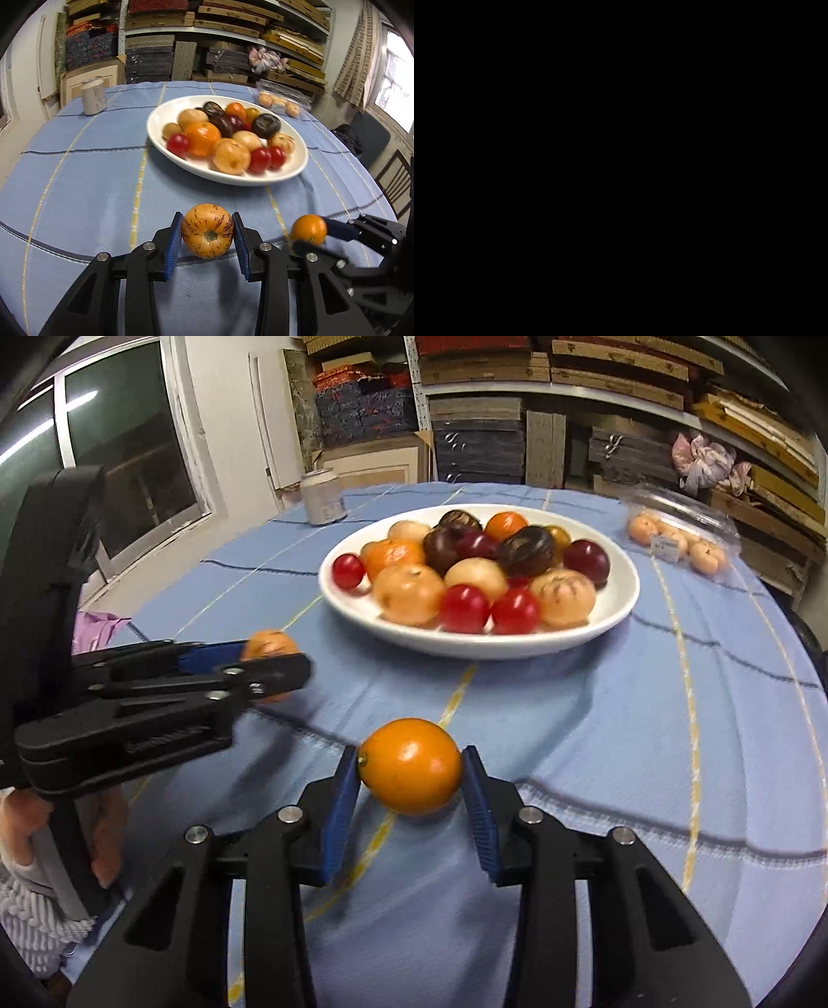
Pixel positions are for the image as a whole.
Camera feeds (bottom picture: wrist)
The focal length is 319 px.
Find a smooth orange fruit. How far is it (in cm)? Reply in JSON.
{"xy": [410, 765], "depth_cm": 10.6}
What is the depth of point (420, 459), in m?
1.10
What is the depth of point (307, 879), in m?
0.06
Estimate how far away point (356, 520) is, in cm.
44.2
